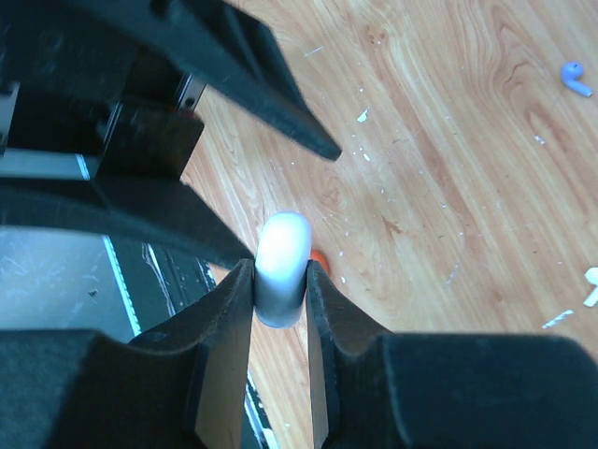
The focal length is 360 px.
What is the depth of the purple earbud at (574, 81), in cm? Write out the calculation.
True size ≈ 2.8 cm
Edge pixels: (568, 63), (579, 94)
Apparent size = √((579 − 568)² + (94 − 63)²) = 33 px
Distance from the camera = focal length × true size / apparent size = 360 × 2.8 / 33 = 30.5 cm
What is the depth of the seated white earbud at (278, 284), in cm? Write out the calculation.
True size ≈ 4.5 cm
Edge pixels: (273, 326), (289, 212)
Apparent size = √((289 − 273)² + (326 − 212)²) = 115 px
Distance from the camera = focal length × true size / apparent size = 360 × 4.5 / 115 = 14.1 cm
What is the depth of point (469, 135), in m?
0.337
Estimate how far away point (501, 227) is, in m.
0.325
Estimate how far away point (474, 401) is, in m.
0.031
